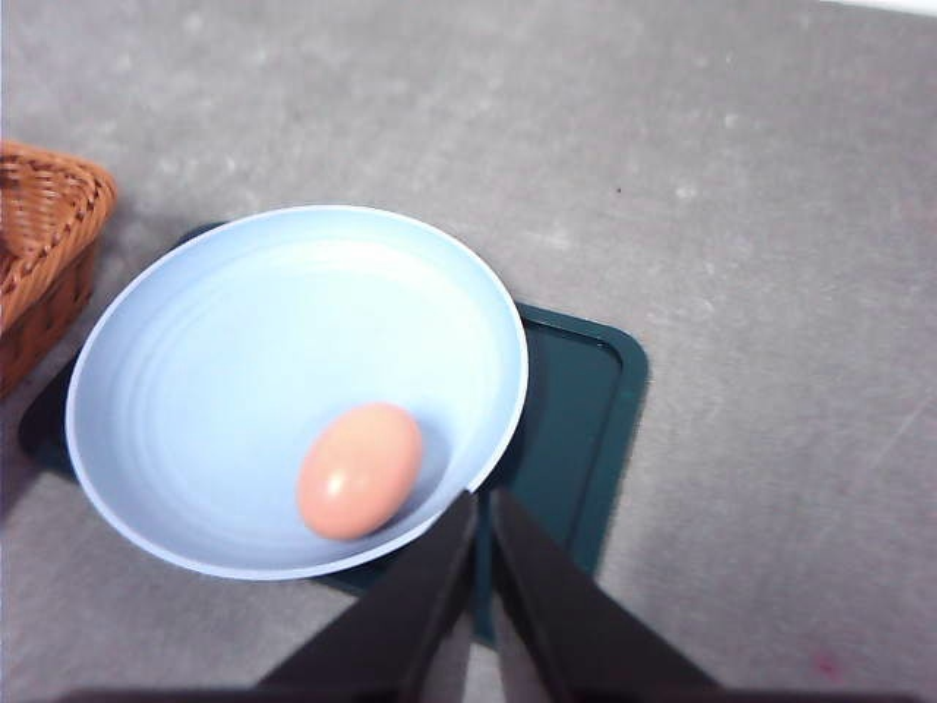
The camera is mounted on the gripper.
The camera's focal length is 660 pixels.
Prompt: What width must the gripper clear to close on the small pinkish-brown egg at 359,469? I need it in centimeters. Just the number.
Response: 5.6

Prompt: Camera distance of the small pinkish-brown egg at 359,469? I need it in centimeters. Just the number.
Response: 25.1

